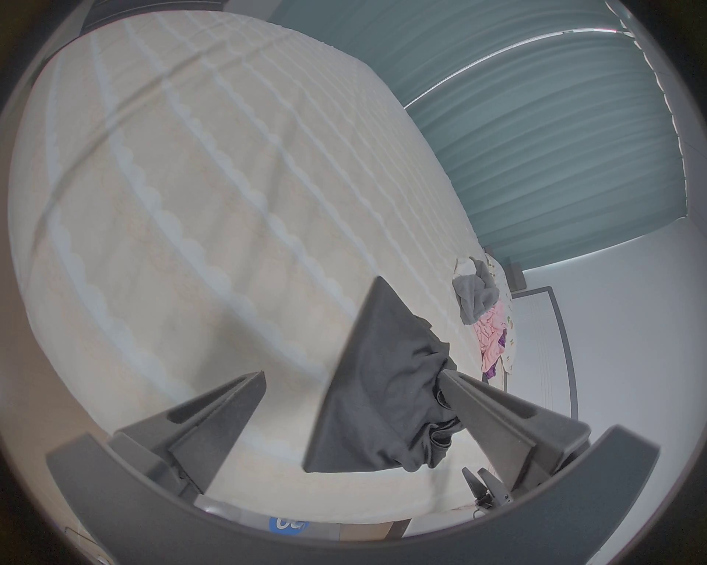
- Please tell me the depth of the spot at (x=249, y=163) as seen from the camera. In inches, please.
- 6.3 inches
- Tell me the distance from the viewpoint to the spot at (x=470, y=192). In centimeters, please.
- 127.8 centimeters
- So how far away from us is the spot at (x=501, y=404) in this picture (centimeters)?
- 5.0 centimeters
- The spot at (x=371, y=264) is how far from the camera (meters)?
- 0.256 meters
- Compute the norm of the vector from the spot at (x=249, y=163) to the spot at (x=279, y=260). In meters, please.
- 0.108 meters
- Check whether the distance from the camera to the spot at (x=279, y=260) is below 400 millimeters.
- yes
